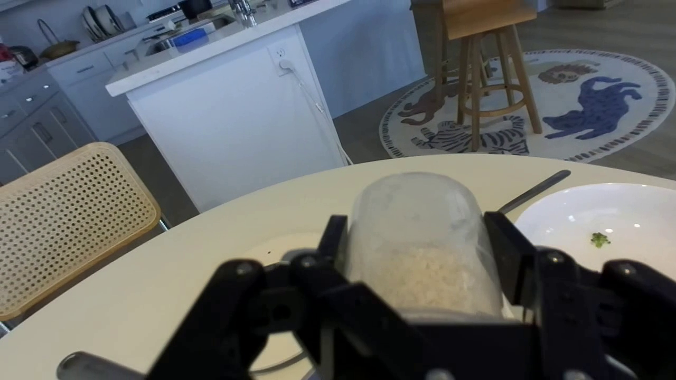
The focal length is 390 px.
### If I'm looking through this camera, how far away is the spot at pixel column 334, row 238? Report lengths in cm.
Approximately 14.0 cm.

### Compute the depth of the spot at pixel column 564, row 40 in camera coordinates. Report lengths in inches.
Approximately 110.4 in.

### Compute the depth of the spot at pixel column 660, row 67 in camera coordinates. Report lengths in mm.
Approximately 2092 mm.

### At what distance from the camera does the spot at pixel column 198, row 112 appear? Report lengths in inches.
Approximately 55.1 in.

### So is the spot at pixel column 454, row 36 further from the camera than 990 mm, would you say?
Yes.

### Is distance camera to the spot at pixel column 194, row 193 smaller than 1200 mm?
No.

